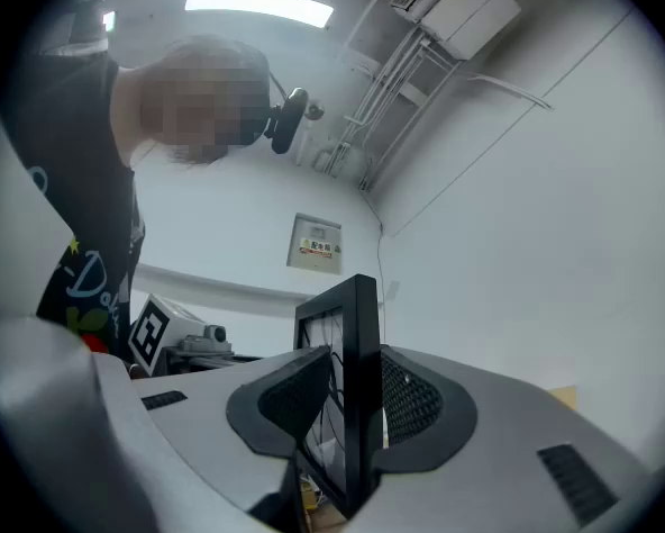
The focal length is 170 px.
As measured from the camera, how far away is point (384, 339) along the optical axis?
4.523ft

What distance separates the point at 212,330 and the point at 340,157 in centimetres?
203.5

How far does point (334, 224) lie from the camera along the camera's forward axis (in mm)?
1593

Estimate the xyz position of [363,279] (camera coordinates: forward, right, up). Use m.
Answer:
(0.112, 0.021, -0.009)

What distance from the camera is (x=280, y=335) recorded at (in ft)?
3.769

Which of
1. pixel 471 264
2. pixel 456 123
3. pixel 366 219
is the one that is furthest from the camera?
pixel 366 219

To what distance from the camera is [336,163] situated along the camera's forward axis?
1782 millimetres

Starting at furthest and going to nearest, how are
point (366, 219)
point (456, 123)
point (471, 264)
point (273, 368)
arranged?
point (366, 219) → point (456, 123) → point (471, 264) → point (273, 368)

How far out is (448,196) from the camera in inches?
40.53

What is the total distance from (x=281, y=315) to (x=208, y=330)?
1104mm

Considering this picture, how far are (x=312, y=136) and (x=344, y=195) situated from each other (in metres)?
0.724

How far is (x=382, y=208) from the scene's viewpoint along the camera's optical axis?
6.019ft

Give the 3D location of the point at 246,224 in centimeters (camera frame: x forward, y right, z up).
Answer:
(125.1, -67.9, 32.9)

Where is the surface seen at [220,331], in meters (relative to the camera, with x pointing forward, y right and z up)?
(0.187, -0.141, -0.081)

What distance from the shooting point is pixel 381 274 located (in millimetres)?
1486

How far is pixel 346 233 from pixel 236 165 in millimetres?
1327

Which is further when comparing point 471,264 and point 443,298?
point 443,298

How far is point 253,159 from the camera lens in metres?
1.595

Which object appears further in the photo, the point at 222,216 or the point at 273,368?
the point at 222,216

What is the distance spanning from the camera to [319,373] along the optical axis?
0.312 feet

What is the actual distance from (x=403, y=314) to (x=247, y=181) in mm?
1833

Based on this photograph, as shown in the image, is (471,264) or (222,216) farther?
(222,216)

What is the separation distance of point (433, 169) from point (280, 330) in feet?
5.831
